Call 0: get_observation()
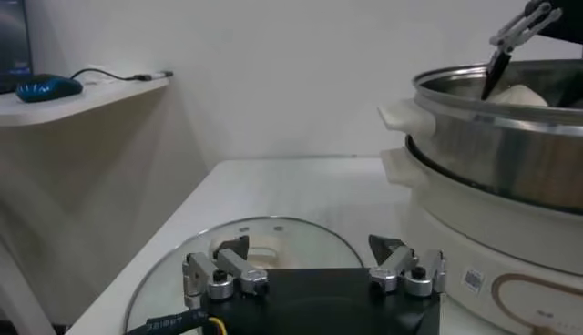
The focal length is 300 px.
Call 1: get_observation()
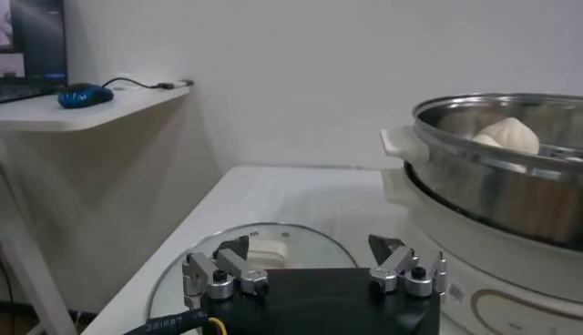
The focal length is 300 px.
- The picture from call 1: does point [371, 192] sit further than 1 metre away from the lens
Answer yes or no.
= no
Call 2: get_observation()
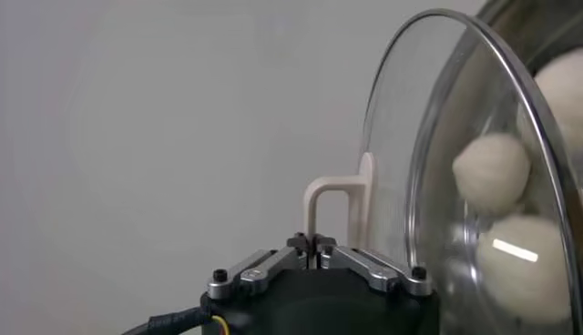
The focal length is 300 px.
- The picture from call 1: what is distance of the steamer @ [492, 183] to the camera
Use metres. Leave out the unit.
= 0.254
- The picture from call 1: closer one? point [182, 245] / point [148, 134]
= point [182, 245]
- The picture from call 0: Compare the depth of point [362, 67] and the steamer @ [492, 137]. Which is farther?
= point [362, 67]
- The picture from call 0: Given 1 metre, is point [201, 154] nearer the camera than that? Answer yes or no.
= yes
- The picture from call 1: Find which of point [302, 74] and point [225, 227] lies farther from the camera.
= point [302, 74]
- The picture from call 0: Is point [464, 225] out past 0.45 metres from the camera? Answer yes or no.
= no
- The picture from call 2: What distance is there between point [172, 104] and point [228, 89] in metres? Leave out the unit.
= 0.114
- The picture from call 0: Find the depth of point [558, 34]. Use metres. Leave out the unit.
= 0.323
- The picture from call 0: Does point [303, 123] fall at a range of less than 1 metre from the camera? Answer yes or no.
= yes
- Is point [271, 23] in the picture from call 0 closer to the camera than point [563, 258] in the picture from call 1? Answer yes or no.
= no
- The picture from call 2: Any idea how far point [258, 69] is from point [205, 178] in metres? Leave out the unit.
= 0.236
